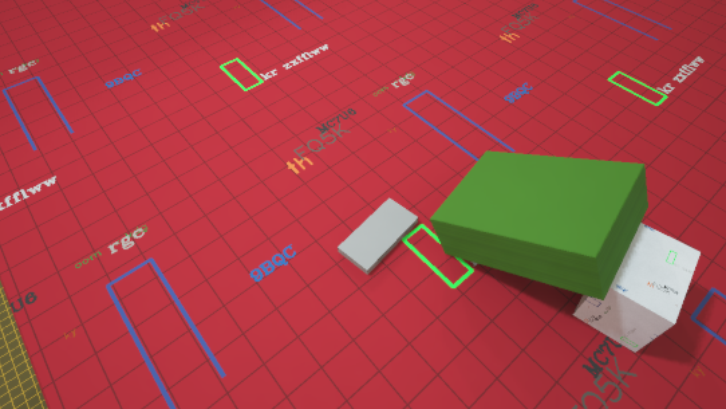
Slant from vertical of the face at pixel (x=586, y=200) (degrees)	62
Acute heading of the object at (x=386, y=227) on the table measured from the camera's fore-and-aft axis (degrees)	46
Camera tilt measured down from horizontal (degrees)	54
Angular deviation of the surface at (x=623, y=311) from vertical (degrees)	0
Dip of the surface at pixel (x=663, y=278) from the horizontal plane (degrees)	0
